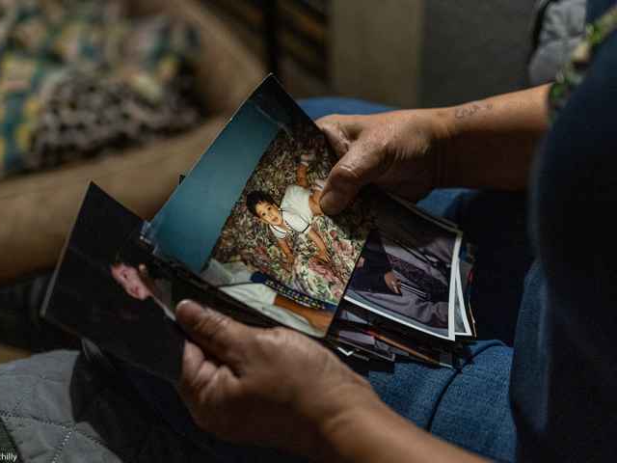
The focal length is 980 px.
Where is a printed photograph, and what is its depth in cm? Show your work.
Position in the image: (264, 215)
Edge pixels: (237, 111), (299, 329)
Apparent size = √((299 - 237)² + (329 - 111)²) = 227 px
Real size ≈ 12.0 cm
Depth = focal length × real size / apparent size = 980 × 12.0 / 227 = 51.8 cm
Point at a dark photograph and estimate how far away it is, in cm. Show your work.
Position in the image: (408, 269)
Edge pixels: (387, 197), (426, 332)
Apparent size = √((426 - 387)² + (332 - 197)²) = 141 px
Real size ≈ 8.0 cm
Depth = focal length × real size / apparent size = 980 × 8.0 / 141 = 55.6 cm
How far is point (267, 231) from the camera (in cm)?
52.4
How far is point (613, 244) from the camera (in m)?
0.388
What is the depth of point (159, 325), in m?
0.492
